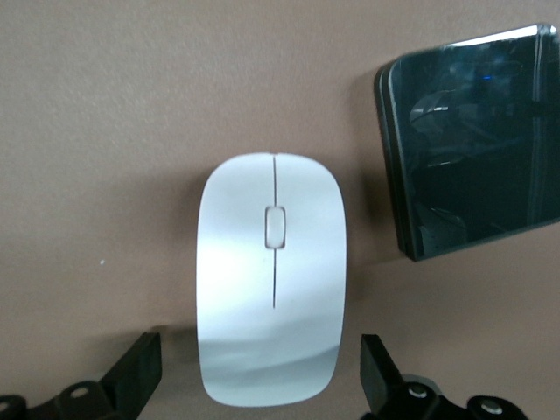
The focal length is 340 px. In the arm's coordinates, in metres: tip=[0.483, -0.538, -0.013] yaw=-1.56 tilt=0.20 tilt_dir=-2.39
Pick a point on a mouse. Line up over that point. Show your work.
Mouse: pixel (269, 276)
Spot straight below the gripper: (261, 342)
Offset right in the image: about 0.003 m
Offset up in the image: about 0.044 m
Image right, in the arm's axes = (cos(yaw), sin(yaw)) = (cos(-1.56), sin(-1.56)) = (0.011, -1.000)
Image up, in the arm's axes = (-sin(yaw), cos(yaw)) = (1.000, 0.011)
Move = offset right * image right + offset up * image up = 0.003 * (0.011, -1.000) + 0.044 * (1.000, 0.011) = (0.044, -0.003) m
Goal = tip + move = (0.483, -0.538) + (0.044, -0.003) = (0.527, -0.541) m
Distance to move = sqrt(0.044^2 + (-0.003)^2) = 0.044 m
Lined up before the move (within 0.02 m)? 0.044 >= 0.02, so no
